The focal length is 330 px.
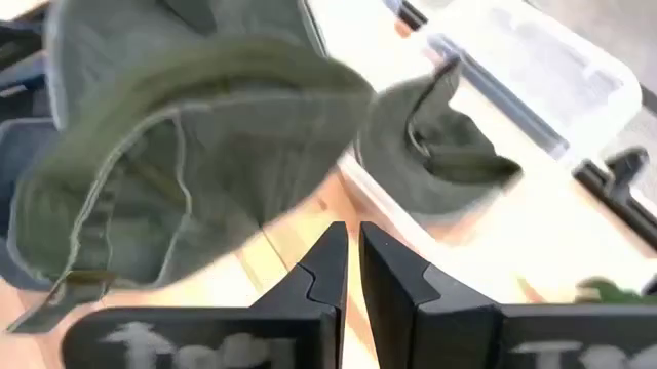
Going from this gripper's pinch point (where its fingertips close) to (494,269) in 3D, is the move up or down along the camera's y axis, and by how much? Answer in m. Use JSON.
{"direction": "down", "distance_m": 0.081}

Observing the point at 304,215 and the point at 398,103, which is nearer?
the point at 398,103

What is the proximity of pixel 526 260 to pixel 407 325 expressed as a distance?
39.7 cm

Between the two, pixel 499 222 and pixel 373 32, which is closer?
pixel 499 222

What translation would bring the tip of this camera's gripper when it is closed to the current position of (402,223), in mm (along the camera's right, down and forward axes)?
(85, 31, 307)

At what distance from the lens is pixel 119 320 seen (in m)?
0.034

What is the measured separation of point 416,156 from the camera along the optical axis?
375 millimetres

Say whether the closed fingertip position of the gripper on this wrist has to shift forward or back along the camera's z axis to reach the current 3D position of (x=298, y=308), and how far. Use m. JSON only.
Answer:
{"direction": "back", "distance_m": 0.051}

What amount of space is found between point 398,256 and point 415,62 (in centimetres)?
47.7

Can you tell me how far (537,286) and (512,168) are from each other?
14.0cm

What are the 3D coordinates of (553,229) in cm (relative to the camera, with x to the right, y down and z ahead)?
(27.5, 5.4, 40.0)

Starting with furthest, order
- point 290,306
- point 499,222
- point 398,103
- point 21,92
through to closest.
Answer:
point 21,92 → point 499,222 → point 398,103 → point 290,306

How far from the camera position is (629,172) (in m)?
0.390

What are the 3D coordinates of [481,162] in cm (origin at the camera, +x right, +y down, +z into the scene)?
(17.6, -2.5, 37.6)

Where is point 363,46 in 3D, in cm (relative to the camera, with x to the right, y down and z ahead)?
(5.8, -21.2, 51.4)

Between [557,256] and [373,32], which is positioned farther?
[373,32]

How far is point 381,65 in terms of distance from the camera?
1.641ft

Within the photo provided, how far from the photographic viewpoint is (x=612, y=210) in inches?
15.80

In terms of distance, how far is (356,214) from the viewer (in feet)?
1.396

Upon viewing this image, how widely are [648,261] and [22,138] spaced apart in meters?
0.780

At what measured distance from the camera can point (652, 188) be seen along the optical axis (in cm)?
37.9

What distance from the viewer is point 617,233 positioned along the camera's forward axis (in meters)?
0.393

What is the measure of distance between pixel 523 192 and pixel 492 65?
0.606 feet

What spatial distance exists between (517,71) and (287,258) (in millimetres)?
400

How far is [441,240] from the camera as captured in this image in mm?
406

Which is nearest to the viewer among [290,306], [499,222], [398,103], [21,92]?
[290,306]

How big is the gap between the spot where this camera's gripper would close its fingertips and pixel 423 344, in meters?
0.052
